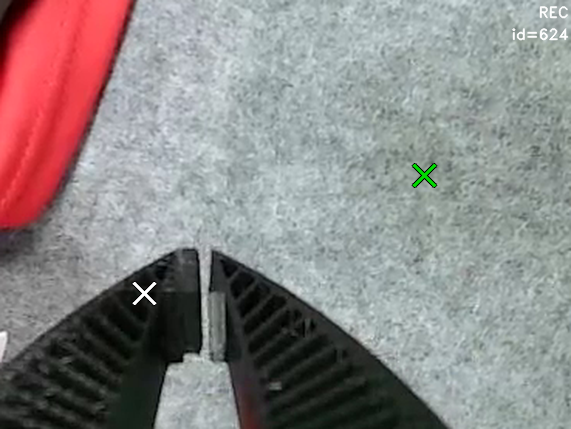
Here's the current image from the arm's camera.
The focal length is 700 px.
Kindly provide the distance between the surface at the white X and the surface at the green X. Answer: roughly 0.099 m
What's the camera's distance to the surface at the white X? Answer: Roughly 0.118 m.
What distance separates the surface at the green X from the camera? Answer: It's 0.192 m away.
